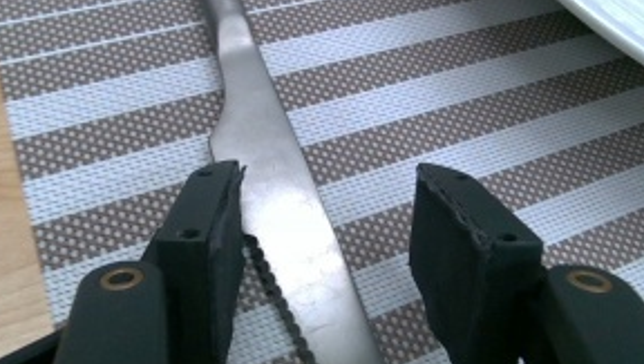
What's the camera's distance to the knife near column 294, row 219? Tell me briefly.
Maybe 4.4 inches.
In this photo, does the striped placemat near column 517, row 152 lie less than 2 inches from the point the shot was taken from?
No
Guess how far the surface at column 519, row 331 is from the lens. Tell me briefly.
2.9 inches or so.
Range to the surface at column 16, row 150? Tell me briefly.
Somewhere near 4.3 inches.
